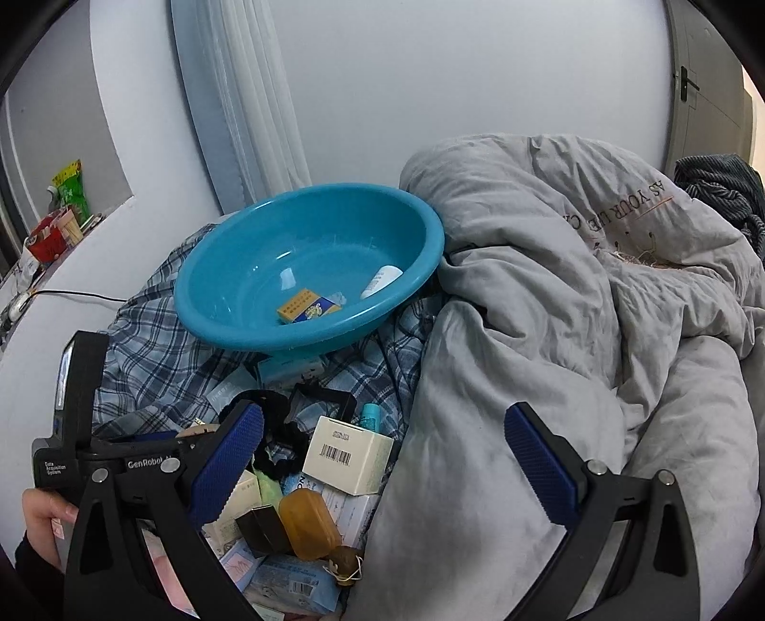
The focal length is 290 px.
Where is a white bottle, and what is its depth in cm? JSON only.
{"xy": [383, 274], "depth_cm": 35.2}
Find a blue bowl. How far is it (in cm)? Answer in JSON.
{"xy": [325, 240], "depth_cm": 48.7}
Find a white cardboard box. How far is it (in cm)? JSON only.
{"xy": [346, 455], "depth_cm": 19.7}
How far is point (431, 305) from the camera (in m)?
0.343
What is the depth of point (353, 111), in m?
1.090
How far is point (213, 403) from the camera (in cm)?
29.2
